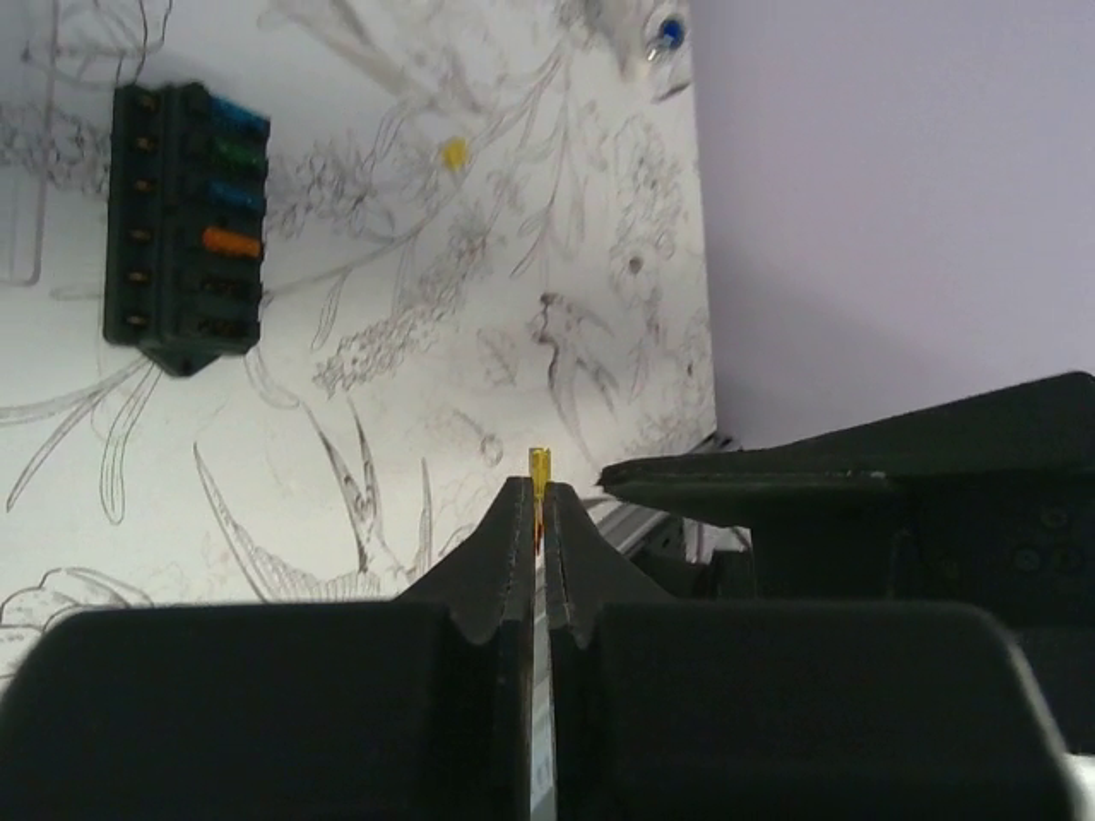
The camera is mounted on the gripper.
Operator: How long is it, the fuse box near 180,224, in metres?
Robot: 0.106 m
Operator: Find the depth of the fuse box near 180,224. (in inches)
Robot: 9.2 in
